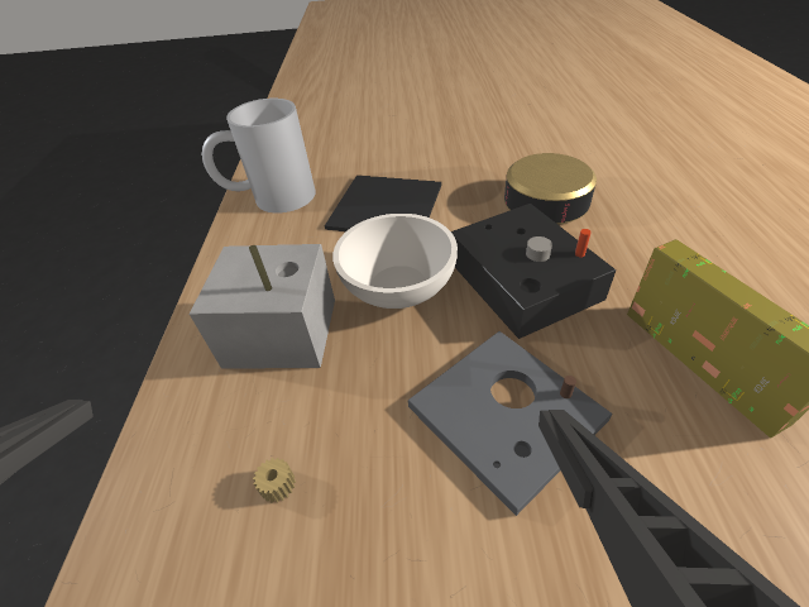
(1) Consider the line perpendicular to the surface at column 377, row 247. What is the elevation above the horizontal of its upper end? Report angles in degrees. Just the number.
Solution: 35
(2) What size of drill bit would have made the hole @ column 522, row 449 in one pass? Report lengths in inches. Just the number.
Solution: 0.4
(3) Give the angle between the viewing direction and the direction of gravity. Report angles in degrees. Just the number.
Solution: 45
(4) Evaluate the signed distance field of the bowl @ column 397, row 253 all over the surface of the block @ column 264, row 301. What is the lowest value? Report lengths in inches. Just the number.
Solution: 0.2
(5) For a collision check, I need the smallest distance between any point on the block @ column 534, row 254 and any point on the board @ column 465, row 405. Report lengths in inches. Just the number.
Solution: 0.4
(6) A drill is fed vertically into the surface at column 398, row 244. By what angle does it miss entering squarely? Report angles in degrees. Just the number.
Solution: 53
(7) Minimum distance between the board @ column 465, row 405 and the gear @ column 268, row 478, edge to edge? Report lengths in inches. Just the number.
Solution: 3.3
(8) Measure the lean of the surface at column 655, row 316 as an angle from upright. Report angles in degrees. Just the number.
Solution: 0
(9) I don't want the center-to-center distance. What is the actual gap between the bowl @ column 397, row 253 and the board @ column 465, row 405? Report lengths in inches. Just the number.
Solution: 2.1
